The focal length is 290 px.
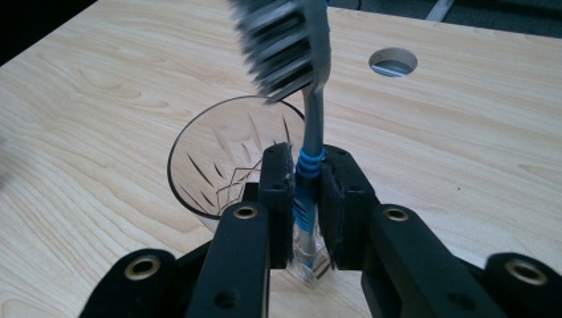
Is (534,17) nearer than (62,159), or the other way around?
(62,159)

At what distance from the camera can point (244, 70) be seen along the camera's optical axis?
1.133 feet

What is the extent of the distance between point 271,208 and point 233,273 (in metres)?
0.027

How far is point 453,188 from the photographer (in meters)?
0.221

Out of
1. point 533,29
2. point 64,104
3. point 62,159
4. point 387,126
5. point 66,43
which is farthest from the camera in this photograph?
point 533,29

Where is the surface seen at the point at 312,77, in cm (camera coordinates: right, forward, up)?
(0.8, 7.7, 2.2)

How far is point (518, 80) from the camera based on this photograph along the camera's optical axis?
27.0 centimetres

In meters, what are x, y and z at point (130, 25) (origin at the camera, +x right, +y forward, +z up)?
(-0.239, 0.456, 0.212)

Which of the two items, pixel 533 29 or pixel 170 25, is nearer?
pixel 170 25

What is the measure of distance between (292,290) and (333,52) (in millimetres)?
262

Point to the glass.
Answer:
[219, 164]

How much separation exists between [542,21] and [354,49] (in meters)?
1.486

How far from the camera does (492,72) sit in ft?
0.921

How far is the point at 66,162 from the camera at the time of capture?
30.9 cm

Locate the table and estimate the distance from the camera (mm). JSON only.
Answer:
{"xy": [465, 133], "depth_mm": 247}

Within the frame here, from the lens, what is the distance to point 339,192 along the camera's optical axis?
7.9cm

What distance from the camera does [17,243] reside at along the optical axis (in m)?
0.260

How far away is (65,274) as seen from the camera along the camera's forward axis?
234 millimetres

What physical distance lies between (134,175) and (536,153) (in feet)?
1.151

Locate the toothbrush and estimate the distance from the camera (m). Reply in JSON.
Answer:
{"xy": [308, 174], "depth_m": 0.095}
